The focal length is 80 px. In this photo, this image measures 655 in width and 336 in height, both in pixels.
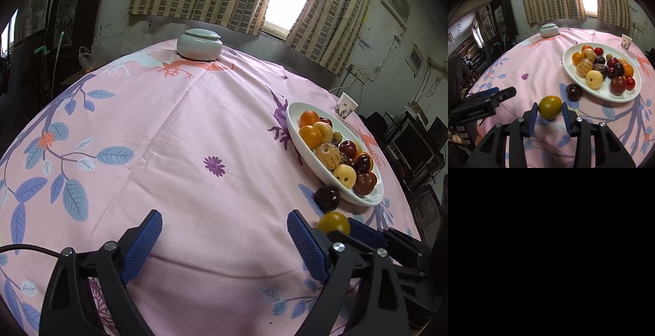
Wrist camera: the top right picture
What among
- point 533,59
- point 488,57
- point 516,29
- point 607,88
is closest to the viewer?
point 607,88

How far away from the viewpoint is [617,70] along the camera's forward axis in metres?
0.126

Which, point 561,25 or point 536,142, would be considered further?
point 561,25

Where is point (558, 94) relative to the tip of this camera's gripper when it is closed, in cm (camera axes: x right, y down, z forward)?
(1.6, -1.4, 4.4)

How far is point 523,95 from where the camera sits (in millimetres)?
187

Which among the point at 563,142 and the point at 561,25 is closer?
the point at 563,142

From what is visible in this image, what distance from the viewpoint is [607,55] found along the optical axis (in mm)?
201

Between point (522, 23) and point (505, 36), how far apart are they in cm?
45.6

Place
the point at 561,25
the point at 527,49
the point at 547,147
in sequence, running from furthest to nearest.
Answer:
the point at 561,25 → the point at 527,49 → the point at 547,147

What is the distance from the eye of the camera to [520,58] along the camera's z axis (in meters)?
0.319

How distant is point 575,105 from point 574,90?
0.032 m

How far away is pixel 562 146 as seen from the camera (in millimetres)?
101

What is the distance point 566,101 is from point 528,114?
3.61 inches

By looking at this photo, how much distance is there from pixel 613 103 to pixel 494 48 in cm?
212.2

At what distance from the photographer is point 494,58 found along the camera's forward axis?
1.565 m

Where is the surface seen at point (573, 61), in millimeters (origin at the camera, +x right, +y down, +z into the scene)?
(64, -65, 208)

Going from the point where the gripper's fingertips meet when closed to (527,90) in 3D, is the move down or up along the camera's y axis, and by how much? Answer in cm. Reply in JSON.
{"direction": "up", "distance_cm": 2.2}

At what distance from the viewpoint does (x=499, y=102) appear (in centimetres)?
10.2

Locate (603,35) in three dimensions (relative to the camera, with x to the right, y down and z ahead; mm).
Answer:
(379, -348, 391)

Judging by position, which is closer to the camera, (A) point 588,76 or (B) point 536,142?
(B) point 536,142

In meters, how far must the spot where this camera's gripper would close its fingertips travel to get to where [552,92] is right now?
0.055

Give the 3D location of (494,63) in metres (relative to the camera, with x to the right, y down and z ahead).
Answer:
(-0.301, -0.113, 0.341)

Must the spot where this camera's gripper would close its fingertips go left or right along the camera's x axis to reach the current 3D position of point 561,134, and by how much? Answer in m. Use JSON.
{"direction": "right", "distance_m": 0.018}

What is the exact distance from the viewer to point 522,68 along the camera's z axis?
26.4cm

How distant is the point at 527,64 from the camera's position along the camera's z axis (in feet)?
0.895

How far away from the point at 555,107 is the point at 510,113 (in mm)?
116
